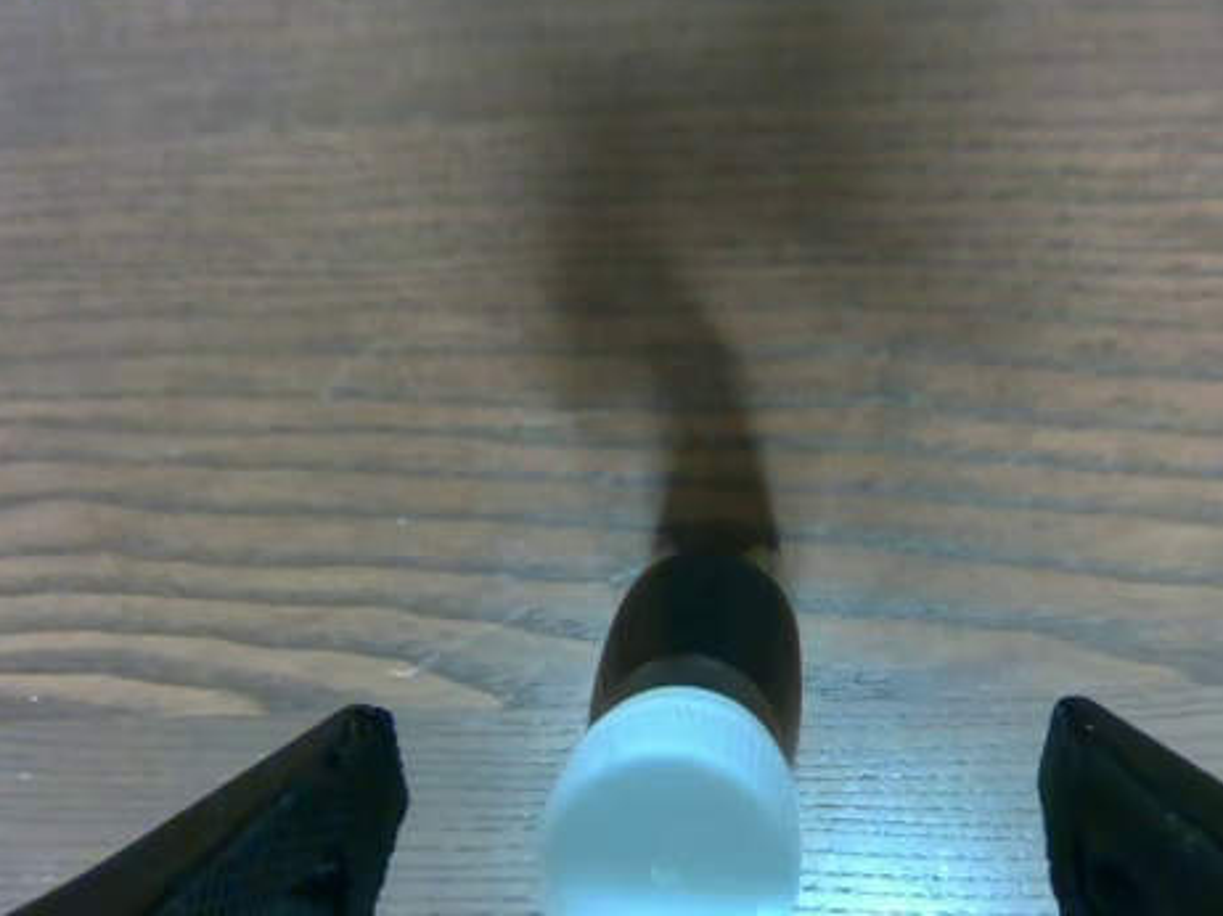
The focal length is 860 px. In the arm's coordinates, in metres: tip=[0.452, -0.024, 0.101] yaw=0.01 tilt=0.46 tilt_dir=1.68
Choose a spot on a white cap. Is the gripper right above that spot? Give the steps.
White cap: pixel (673, 811)
Spot straight below the gripper: (692, 744)
Gap right in the picture ≈ -0.002 m
Gap up in the picture ≈ -0.006 m
Picture right, in the arm's axes = (cos(yaw), sin(yaw)) = (cos(0.01), sin(0.01)) = (1.000, 0.010)
Picture up, in the arm's axes = (-sin(yaw), cos(yaw)) = (-0.010, 1.000)
Move = gap right · picture right + gap up · picture up = -0.002 · (1.000, 0.010) + (-0.006) · (-0.010, 1.000) = (-0.002, -0.006) m
New position = tip + move = (0.452, -0.024) + (-0.002, -0.006) = (0.450, -0.030) m
Distance to move = √((-0.002)² + (-0.006)²) = 0.006 m
Lined up (within 0.02 m)? 0.006 < 0.02, so yes
